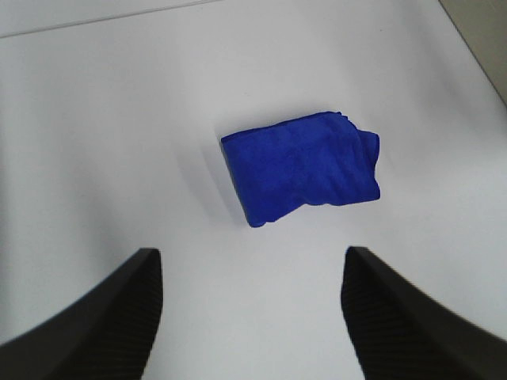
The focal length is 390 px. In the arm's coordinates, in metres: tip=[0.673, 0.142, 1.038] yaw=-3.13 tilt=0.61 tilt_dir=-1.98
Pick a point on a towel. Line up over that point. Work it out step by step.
Towel: pixel (305, 167)
Going straight down, the gripper lands at: (163, 255)
Error right in the image ~ 0.141 m
Error up in the image ~ 0.095 m
Image right, in the arm's axes = (cos(yaw), sin(yaw)) = (cos(-3.13), sin(-3.13)) = (-1.000, -0.012)
Image up, in the arm's axes = (-sin(yaw), cos(yaw)) = (0.012, -1.000)
Move = error right * image right + error up * image up = 0.141 * (-1.000, -0.012) + 0.095 * (0.012, -1.000) = (-0.140, -0.097) m
Goal = tip + move = (0.673, 0.142) + (-0.140, -0.097) = (0.533, 0.045) m
Distance to move = sqrt((-0.140)**2 + (-0.097)**2) = 0.170 m
Lined up to begin with (within 0.02 m)? 0.170 >= 0.02, so no
